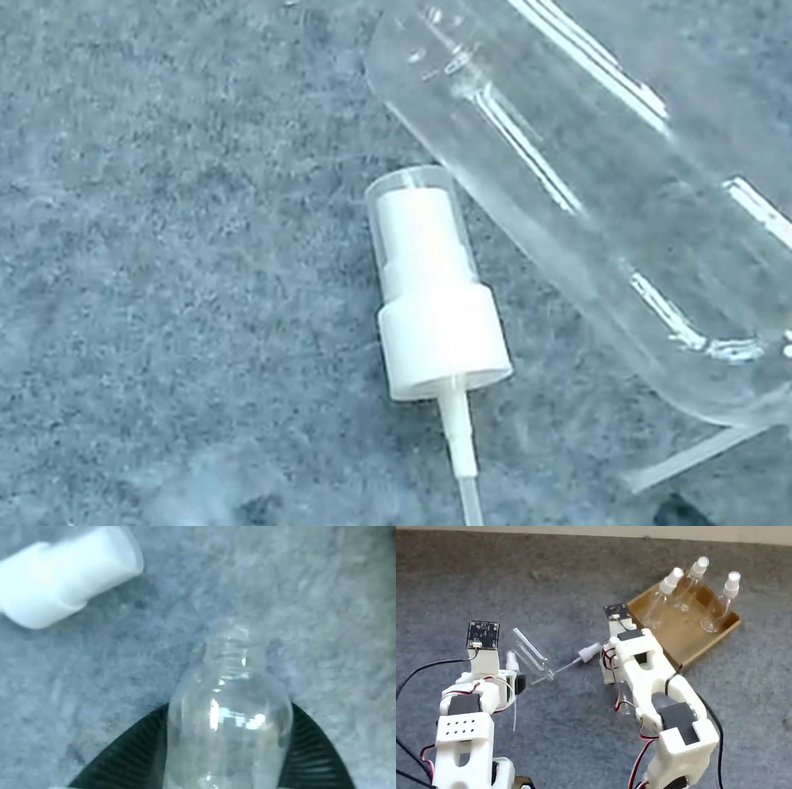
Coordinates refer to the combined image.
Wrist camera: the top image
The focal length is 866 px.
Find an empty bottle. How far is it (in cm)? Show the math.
Location: (623, 223)
Edges: (570, 300), (757, 118)
Size in pixels = sqrt((757 - 570)^2 + (300 - 118)^2) = 261 px
Physical size: about 5.2 cm
Distance = focal length * physical size / size in pixels = 866 * 5.2 / 261 = 17.3 cm
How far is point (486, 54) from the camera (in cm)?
18.3
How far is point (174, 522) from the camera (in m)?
0.18
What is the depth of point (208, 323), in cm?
18.3
